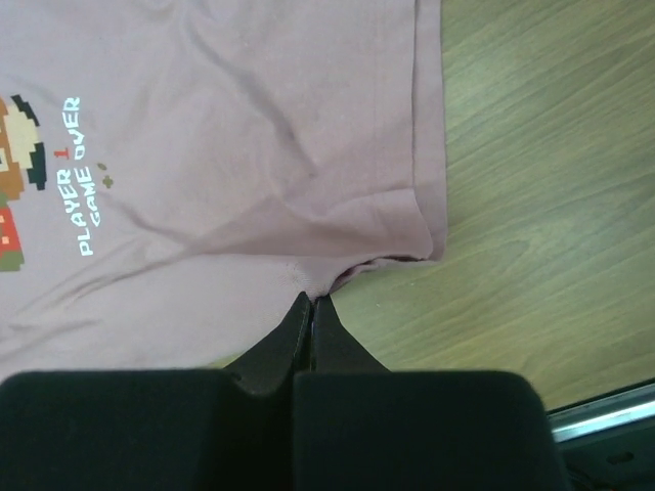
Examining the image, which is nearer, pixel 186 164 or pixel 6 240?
pixel 186 164

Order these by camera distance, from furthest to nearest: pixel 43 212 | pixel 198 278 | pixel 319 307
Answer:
pixel 43 212
pixel 198 278
pixel 319 307

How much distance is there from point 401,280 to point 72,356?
1.059 feet

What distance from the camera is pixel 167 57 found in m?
0.303

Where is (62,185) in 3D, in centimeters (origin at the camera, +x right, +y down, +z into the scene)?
(-23.4, -5.4, 34.8)

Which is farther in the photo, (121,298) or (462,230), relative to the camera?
(121,298)

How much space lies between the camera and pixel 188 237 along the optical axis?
0.327 meters

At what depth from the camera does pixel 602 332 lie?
26.1 cm

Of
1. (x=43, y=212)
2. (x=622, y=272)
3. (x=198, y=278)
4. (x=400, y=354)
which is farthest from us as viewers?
(x=43, y=212)

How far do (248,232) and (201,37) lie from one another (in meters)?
0.148

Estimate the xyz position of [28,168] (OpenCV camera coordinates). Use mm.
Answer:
(-270, -71, 355)

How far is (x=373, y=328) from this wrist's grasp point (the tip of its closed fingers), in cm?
16.2

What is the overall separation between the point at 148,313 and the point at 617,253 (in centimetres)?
35.7

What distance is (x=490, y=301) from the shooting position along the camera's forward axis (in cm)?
27.5

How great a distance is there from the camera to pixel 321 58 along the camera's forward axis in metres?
0.275

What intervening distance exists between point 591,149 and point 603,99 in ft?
0.096

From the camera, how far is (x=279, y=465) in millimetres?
64

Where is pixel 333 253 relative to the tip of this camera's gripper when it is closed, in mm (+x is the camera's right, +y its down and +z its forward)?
(8, -16, 149)

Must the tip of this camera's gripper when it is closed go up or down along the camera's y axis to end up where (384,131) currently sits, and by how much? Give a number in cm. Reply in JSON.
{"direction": "up", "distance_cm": 9.9}

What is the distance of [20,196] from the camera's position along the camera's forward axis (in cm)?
36.3

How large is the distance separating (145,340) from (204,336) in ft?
0.197

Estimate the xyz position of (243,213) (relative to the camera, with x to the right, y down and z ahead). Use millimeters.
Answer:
(-67, -27, 311)

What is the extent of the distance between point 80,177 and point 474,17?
329mm

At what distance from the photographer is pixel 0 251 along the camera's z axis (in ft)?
1.257

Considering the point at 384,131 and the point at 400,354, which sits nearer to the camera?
the point at 384,131

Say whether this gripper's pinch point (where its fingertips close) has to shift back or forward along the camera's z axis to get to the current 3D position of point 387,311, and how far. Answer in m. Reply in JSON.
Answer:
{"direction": "forward", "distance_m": 0.147}

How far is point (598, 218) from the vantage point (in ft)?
0.818
